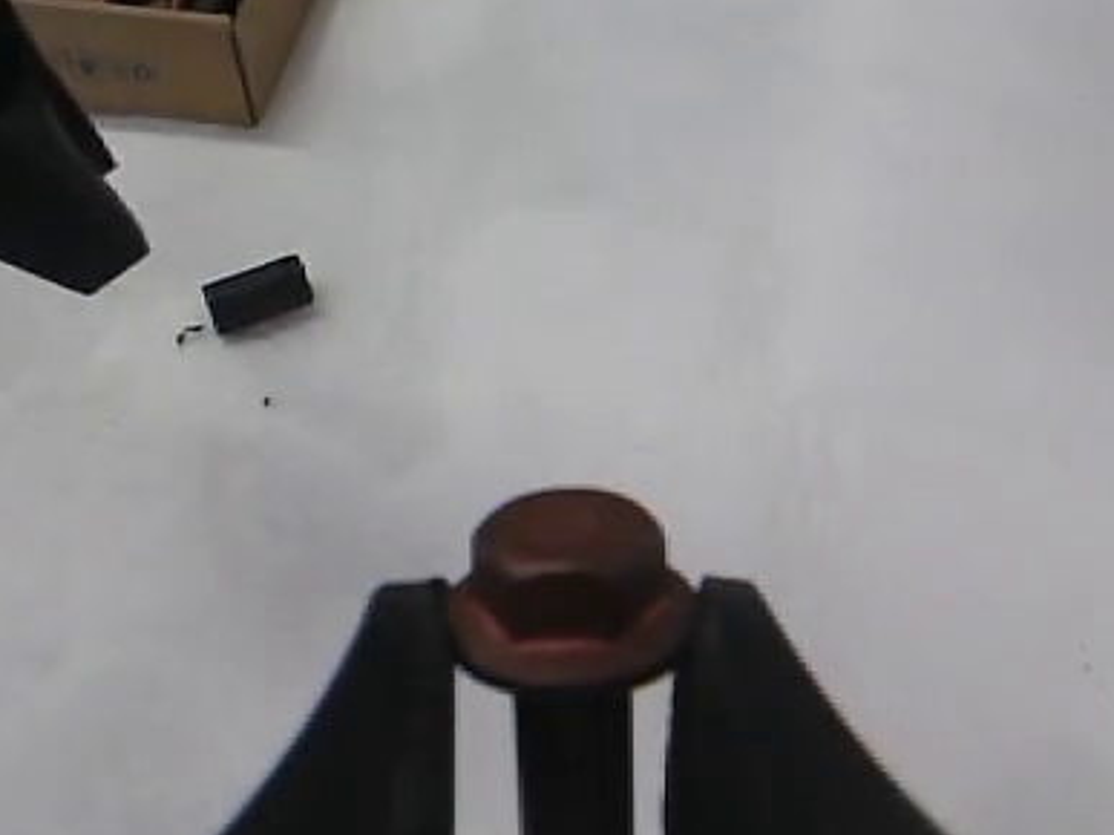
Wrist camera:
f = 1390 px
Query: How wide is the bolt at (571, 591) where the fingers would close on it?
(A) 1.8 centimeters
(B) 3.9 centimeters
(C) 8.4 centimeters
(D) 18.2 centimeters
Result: (A)
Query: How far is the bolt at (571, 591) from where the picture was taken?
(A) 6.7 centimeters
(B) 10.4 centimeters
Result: (B)
